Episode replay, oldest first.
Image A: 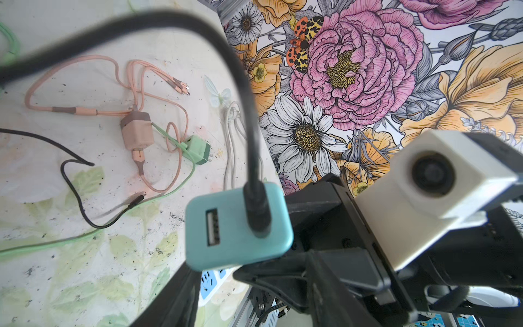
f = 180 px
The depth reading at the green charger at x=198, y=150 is 358 mm.
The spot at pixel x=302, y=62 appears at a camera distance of 621 mm.
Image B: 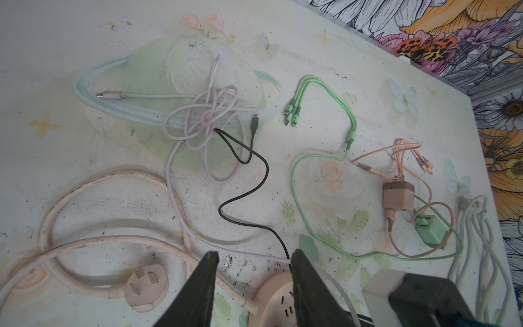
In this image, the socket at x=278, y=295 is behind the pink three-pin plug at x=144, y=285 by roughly 46 mm.
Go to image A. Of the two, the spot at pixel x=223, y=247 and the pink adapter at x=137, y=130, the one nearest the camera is the spot at pixel x=223, y=247.
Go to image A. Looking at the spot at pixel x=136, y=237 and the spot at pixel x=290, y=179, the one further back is the spot at pixel x=290, y=179.
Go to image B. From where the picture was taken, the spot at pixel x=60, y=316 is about 169 mm away.
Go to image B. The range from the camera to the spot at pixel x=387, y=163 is 377 mm.
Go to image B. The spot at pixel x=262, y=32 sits 329 mm from the camera.
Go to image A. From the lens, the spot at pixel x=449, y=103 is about 484 mm away.
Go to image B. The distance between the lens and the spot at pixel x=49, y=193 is 183 mm.
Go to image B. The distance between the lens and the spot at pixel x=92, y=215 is 191 mm.
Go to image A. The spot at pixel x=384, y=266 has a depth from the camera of 120 mm.
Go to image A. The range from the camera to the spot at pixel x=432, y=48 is 473 mm.
